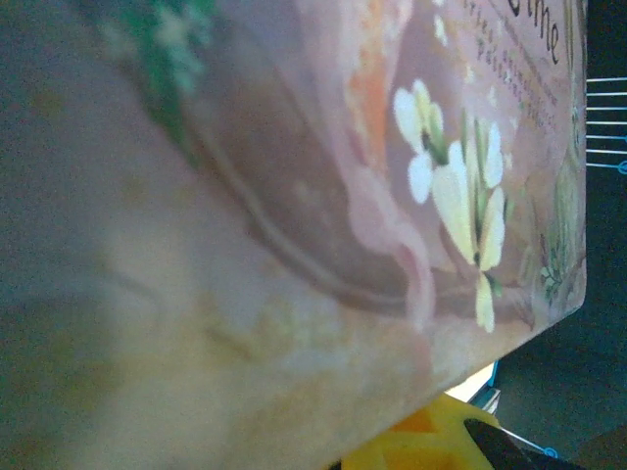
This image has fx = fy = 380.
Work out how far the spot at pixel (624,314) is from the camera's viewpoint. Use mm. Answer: About 499 millimeters.
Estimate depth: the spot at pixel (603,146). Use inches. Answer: About 19.9 inches.
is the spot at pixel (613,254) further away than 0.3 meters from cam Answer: Yes.
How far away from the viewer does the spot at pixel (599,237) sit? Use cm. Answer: About 51.3 centimeters.
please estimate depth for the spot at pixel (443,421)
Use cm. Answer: About 6.1 centimeters.
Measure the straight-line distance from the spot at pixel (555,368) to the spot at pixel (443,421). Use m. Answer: About 0.619 meters.
